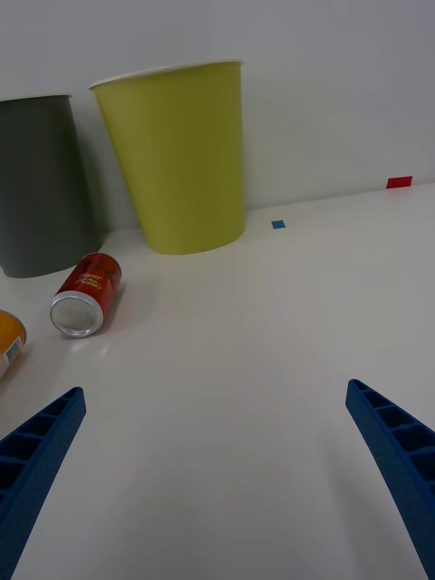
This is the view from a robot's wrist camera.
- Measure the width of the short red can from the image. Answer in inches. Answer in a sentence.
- That'd be about 2.1 inches.
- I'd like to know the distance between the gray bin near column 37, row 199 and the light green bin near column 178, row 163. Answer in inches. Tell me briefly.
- Around 7.9 inches.
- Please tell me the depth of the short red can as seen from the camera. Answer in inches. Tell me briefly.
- Around 13.2 inches.
